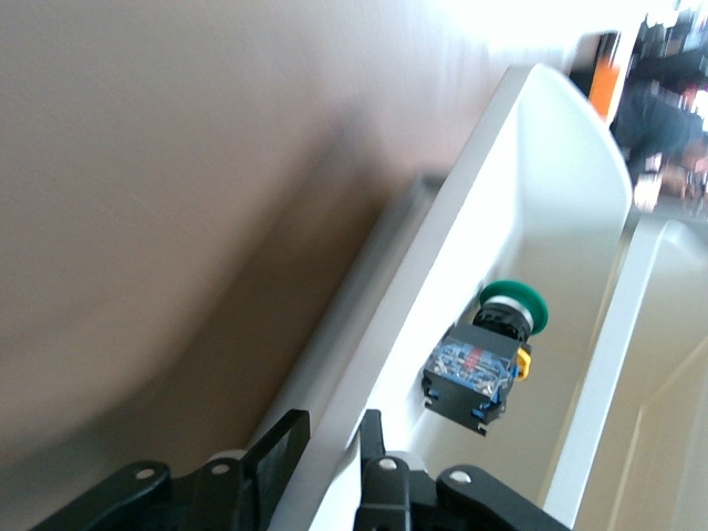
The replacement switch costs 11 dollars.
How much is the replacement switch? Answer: 11 dollars
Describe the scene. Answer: A black two-fingered gripper reaches toward a white bin holding a push-button switch with a green cap and a dark body. Another pale bin sits beside it, and a plain brownish surface fills the left side. The background at the top right is blurry, with an orange and black object near the bin.
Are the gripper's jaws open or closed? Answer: Open
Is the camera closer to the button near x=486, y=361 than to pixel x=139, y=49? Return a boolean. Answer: false
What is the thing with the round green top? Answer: A push button switch
